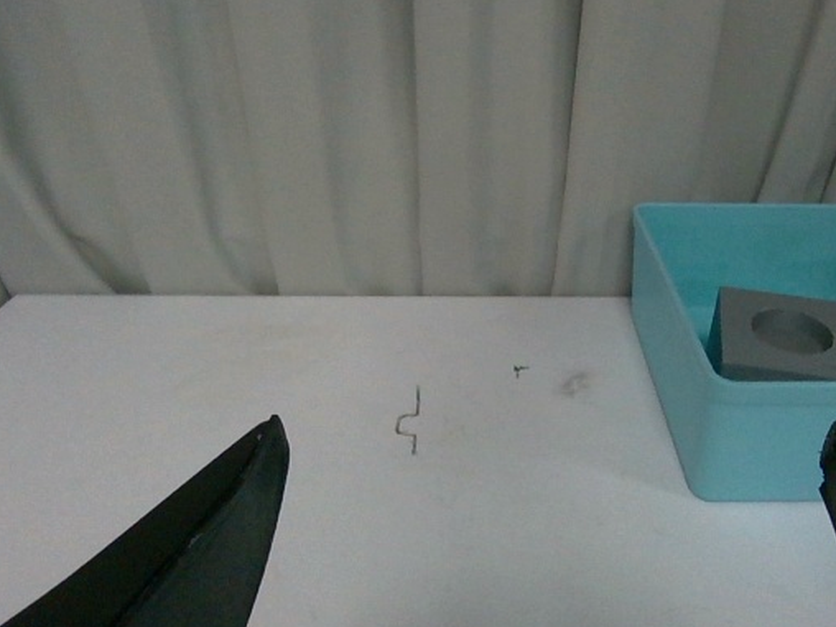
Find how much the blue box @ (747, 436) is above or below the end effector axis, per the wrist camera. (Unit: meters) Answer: 0.191 metres down.
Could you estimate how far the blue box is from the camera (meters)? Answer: 0.375 metres.
